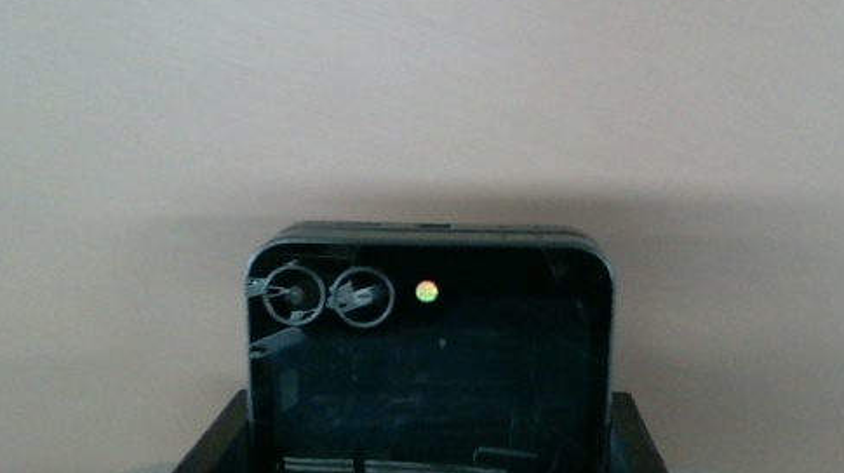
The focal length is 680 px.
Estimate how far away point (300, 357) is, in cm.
13.2
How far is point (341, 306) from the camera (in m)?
0.13
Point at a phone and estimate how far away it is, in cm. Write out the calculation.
Position in the image: (430, 359)
Opposite edges: (251, 397), (608, 397)
Size in pixels = 608 - 251 = 357 px
Real size ≈ 7.1 cm
Distance = focal length * real size / size in pixels = 680 * 7.1 / 357 = 13.5 cm
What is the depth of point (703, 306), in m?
0.21
